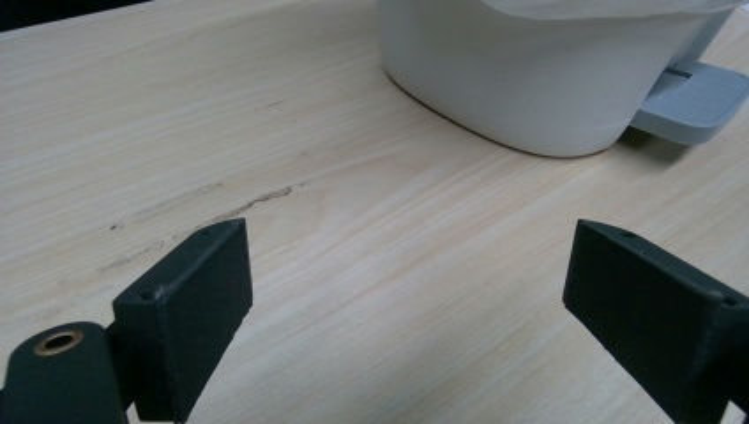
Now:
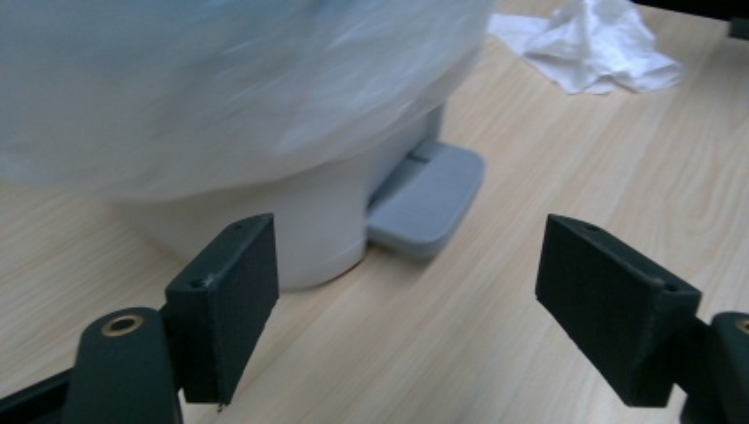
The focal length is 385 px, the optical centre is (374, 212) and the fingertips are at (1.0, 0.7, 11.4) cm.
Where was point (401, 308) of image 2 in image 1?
[648, 188]
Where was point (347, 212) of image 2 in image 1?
[629, 87]
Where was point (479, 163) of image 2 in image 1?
[748, 82]
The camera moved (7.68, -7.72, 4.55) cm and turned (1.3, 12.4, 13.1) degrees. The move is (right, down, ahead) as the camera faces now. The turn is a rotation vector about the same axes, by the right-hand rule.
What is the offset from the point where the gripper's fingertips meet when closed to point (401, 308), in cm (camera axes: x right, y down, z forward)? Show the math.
Same point in image 1: (648, 188)
Lens distortion: small
Corrected for the turn = (648, 188) rotated by (-1.3, -12.4, -13.1) degrees = (528, 153)
Shift in y = 153 - 308 = -155 px
Pixels from centre = 153 - 212 = -59 px
Depth = (focal length × move down - pixels from centre × move ahead) / shift = (385 × (-7.72) - (-59) × 4.55) / (-155) = (-2972.2 - (-268.45)) / (-155) = -2703.75 / (-155) = 17.4 cm
Right of the camera = (x - centre x) × depth / focal length = (401 - 374) × 17.4 / 385 = 1.2 cm
Down from the camera = (y - centre y) × depth / focal length = (308 - 212) × 17.4 / 385 = 4.3 cm
From the fingertips = (right, down, depth) - fingertips = (1.2, 4.3, 17.4) - (1.0, 0.7, 11.4) = (0.2, 3.6, 6.0) cm
Would the fingertips close on that exact spot? no
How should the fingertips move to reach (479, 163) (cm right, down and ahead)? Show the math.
Same point in image 1: (748, 82)
Lens distortion: small
Corrected for the turn = (748, 82) rotated by (-1.3, -12.4, -13.1) degrees = (581, 50)
Shift in y = 50 - 163 = -113 px
Pixels from centre = 50 - 212 = -162 px
Depth = (focal length × move down - pixels from centre × move ahead) / shift = (385 × (-7.72) - (-162) × 4.55) / (-113) = (-2972.2 - (-737.1)) / (-113) = -2235.1 / (-113) = 19.8 cm
Right of the camera = (x - centre x) × depth / focal length = (479 - 374) × 19.8 / 385 = 5.4 cm
Down from the camera = (y - centre y) × depth / focal length = (163 - 212) × 19.8 / 385 = -2.5 cm
From the fingertips = (right, down, depth) - fingertips = (5.4, -2.5, 19.8) - (1.0, 0.7, 11.4) = (4.4, -3.2, 8.4) cm
Would the fingertips close on that exact spot? no
